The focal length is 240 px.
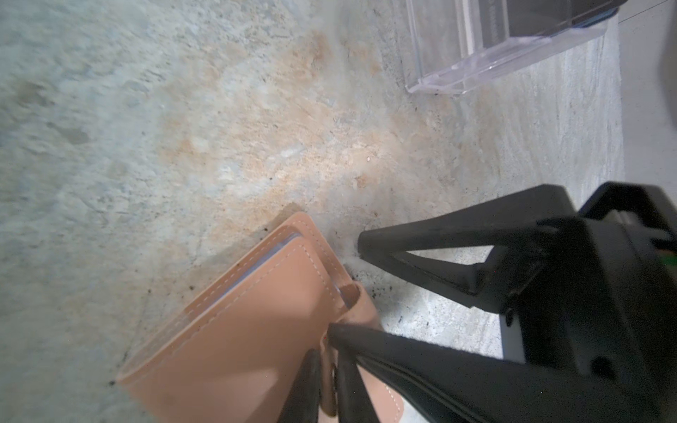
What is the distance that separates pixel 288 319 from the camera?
0.10 m

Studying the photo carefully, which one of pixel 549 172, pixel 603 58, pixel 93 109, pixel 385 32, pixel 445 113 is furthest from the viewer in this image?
pixel 603 58

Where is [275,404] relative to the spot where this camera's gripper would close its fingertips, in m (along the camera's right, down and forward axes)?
(-0.020, 0.016, 0.000)

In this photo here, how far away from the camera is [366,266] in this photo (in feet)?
0.41

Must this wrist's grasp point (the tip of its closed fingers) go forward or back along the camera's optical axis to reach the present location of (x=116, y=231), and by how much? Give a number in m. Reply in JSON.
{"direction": "back", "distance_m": 0.018}

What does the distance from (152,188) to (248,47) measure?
63mm

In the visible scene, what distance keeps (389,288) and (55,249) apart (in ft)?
0.44

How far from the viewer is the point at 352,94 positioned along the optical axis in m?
0.12

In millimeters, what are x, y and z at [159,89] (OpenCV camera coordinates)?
(-58, -43, 81)

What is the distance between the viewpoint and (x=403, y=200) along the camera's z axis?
0.14 meters

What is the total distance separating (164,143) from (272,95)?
45 mm

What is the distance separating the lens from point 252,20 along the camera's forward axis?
96mm

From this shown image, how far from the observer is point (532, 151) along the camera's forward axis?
0.737 feet

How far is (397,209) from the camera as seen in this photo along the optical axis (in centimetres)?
13.8

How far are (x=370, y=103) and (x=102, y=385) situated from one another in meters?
0.15

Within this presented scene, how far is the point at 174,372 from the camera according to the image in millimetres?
81

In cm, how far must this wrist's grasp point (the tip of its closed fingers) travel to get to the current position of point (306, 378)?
2.0

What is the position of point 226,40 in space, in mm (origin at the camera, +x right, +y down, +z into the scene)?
(-39, -66, 91)

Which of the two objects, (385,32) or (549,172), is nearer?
(385,32)

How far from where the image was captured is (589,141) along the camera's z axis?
30.2 centimetres

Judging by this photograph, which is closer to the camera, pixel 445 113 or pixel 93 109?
pixel 93 109

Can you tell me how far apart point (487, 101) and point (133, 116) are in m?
0.22

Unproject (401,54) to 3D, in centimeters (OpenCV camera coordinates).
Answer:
(4.2, -9.1, 13.7)

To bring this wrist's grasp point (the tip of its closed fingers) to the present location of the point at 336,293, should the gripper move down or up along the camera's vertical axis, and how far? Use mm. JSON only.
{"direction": "up", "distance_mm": 20}

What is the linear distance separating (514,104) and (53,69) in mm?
284

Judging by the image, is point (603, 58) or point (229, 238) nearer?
point (229, 238)

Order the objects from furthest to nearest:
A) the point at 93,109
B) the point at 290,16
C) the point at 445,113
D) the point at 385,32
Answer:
1. the point at 445,113
2. the point at 385,32
3. the point at 290,16
4. the point at 93,109
